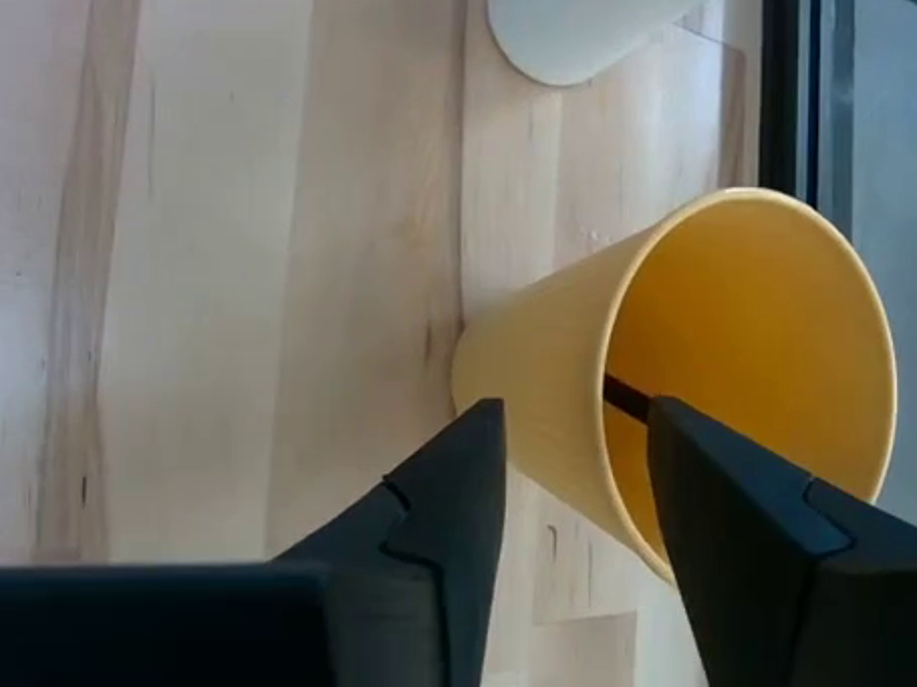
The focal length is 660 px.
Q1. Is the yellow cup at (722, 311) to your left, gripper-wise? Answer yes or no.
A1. No.

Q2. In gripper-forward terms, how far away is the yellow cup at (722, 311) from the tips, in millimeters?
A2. 65 millimeters.

